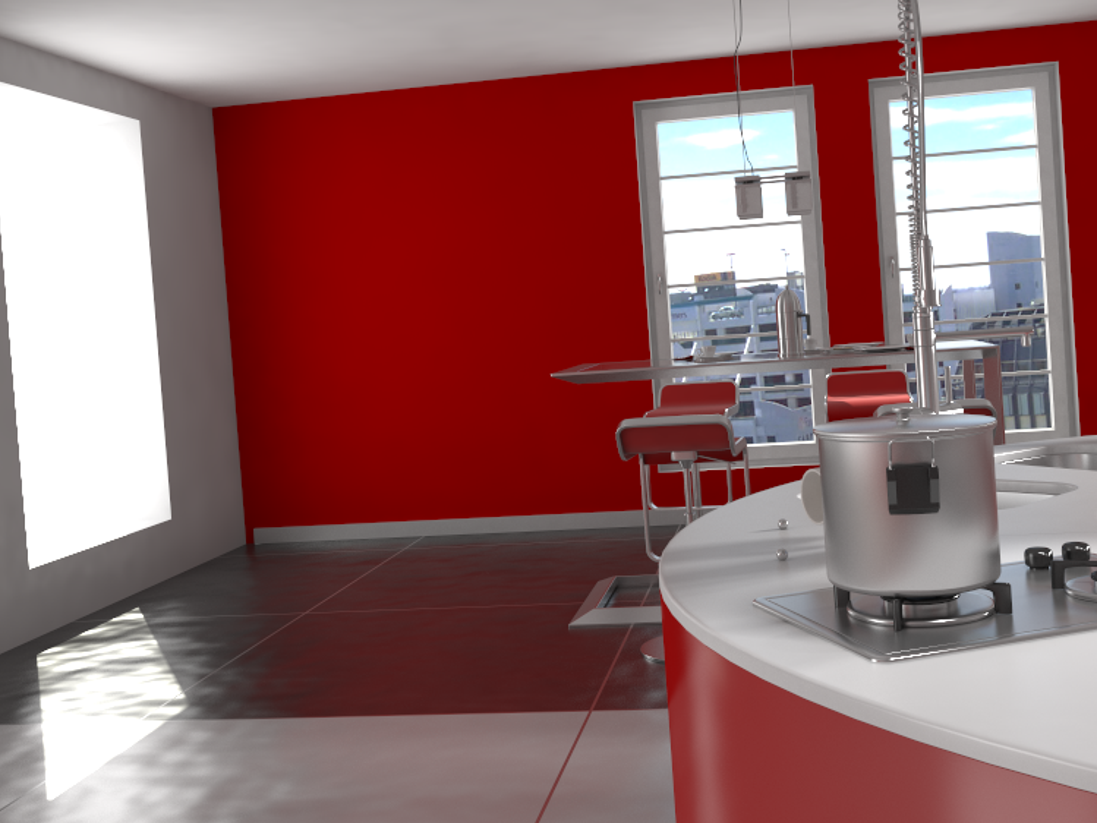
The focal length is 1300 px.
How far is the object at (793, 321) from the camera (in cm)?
530.4
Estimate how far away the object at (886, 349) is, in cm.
502.1
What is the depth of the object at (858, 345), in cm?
554.3
